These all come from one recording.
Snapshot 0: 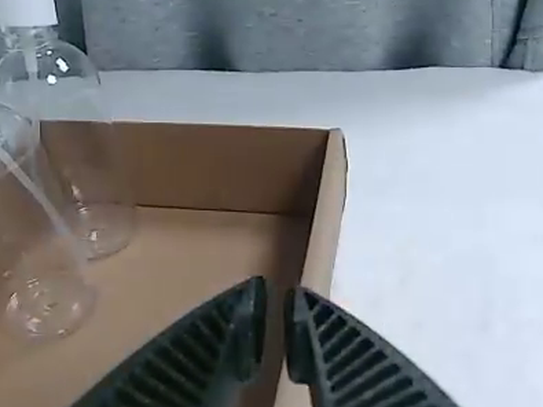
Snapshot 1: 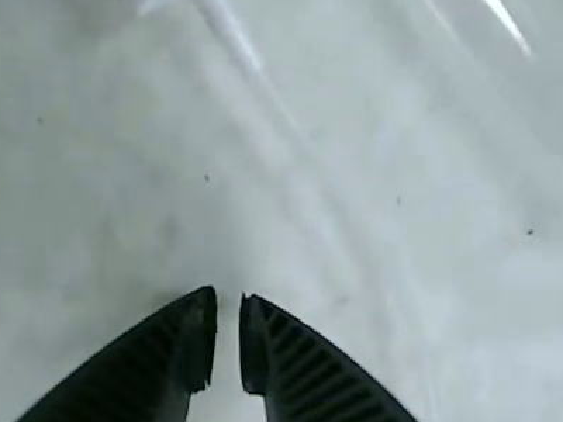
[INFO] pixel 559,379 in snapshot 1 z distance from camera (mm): 169
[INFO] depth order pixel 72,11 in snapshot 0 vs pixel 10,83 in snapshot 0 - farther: pixel 72,11 in snapshot 0
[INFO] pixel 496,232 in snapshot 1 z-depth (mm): 156
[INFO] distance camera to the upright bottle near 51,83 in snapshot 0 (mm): 283
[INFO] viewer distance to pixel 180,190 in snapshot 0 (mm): 356
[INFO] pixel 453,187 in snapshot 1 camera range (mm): 150
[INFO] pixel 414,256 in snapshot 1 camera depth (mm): 153
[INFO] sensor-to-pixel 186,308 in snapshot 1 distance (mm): 125
